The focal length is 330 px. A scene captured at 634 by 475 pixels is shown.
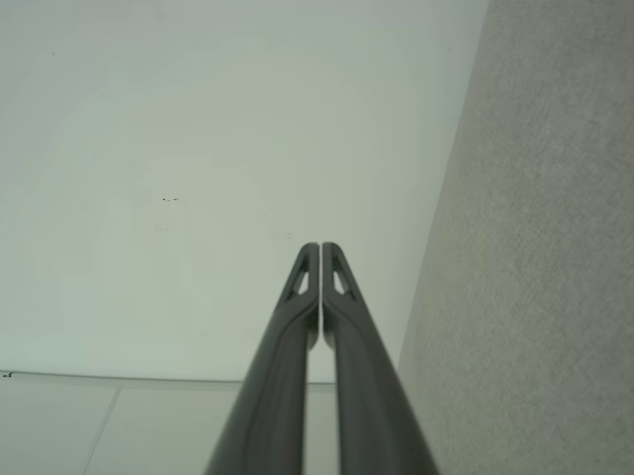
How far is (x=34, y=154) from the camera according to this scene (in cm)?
61.1

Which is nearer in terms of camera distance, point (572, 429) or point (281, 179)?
point (572, 429)

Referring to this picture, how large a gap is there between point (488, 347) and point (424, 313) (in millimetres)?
189

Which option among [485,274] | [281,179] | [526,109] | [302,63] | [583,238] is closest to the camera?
[583,238]

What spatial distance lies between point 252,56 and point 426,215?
450 millimetres

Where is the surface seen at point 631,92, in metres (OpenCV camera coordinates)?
(0.146, -0.067, 0.142)

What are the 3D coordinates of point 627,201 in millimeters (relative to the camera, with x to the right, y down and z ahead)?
(146, -17, 146)

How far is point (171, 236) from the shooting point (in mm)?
680

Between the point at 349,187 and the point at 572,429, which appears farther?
the point at 349,187

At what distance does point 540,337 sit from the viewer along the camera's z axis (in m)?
0.203

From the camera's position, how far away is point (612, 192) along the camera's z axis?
15.4 centimetres

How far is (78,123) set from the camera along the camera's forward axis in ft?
1.955

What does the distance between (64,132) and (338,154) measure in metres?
0.525

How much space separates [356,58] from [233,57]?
20.3cm

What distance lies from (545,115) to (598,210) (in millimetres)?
75

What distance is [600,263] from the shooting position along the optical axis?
160 millimetres

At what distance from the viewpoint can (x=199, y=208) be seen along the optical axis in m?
0.660

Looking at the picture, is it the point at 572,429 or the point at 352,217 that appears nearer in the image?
the point at 572,429

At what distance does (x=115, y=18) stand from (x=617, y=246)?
690 millimetres

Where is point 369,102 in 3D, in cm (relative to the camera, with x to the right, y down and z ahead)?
(9.1, -23.6, 55.8)

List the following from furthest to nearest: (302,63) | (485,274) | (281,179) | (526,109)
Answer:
(281,179), (302,63), (485,274), (526,109)

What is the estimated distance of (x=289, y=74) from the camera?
0.539 meters

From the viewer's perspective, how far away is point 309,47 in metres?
0.514
